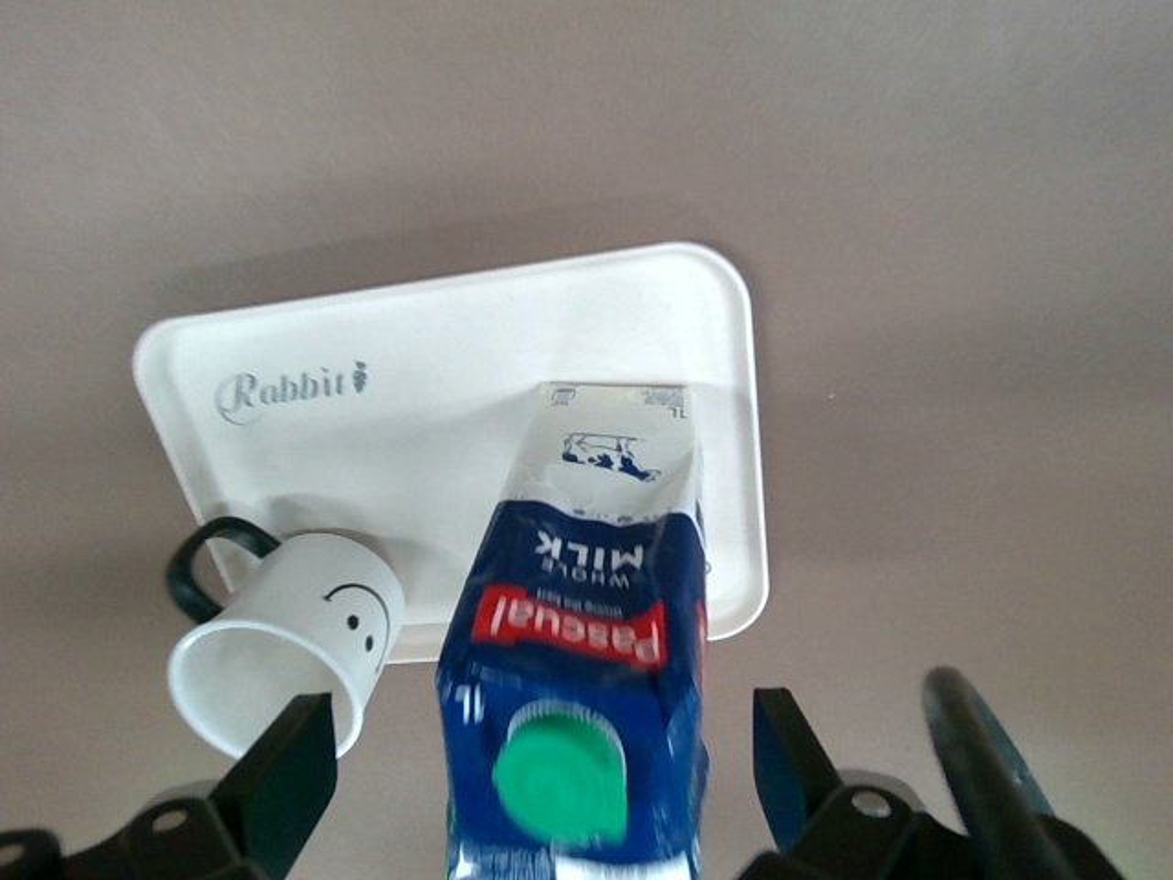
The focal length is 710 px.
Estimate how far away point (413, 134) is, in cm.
31.3
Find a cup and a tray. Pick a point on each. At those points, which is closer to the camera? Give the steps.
Cup: at (312, 622), depth ≈ 33.0 cm
Tray: at (363, 413), depth ≈ 36.6 cm
Depths: 33.0 < 36.6
Closer to the camera: cup
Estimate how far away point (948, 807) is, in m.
0.464
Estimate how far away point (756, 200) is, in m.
0.313
